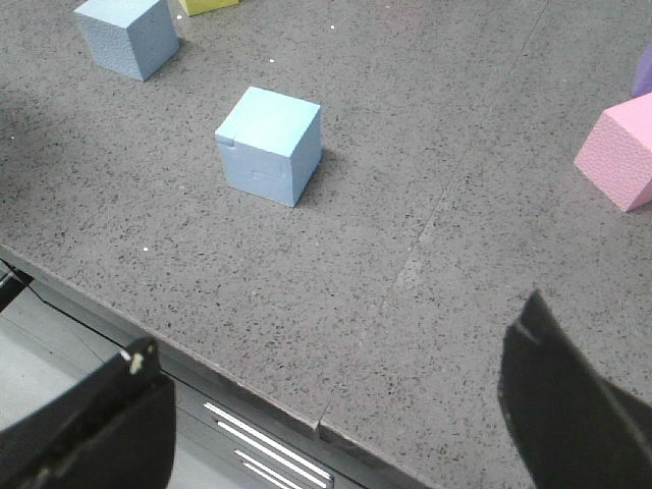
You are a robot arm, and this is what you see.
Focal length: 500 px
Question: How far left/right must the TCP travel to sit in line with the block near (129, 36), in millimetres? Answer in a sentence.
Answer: The left/right displacement of the block near (129, 36) relative to the tool tip is 178 millimetres to the left.

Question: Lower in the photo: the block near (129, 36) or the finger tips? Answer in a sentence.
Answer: In the photo, the finger tips appear lower than the block near (129, 36).

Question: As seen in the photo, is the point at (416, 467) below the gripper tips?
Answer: Yes.

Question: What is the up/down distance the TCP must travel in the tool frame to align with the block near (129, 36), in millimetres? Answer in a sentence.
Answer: Viewed through the wrist-mounted camera, the block near (129, 36) is displaced vertically from the gripper's boresight by 77 millimetres up.

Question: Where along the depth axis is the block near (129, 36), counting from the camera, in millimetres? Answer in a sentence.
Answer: Seen from the camera, the block near (129, 36) lies at a depth of 451 millimetres.

